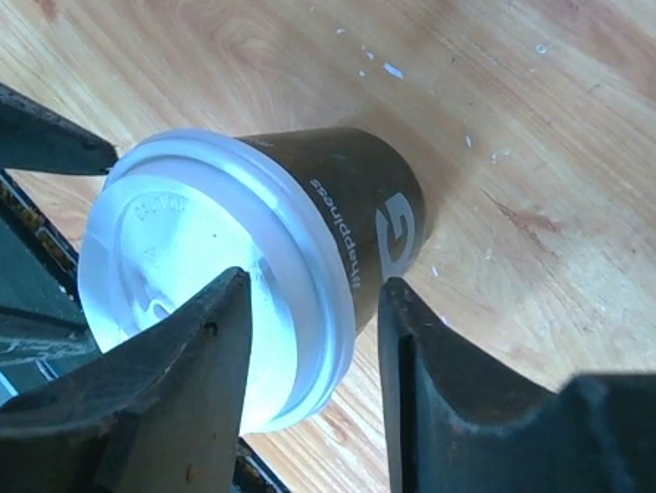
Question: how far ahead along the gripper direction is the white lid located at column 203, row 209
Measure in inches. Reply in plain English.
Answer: Measured along the approach axis, the fingertips are short of the white lid located at column 203, row 209 by 0.7 in.

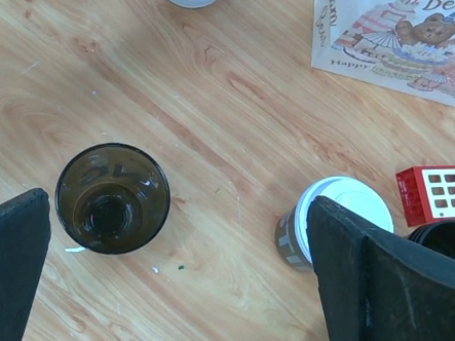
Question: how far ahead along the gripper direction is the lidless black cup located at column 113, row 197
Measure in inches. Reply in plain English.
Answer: Measured along the approach axis, the fingertips are short of the lidless black cup located at column 113, row 197 by 6.1 in.

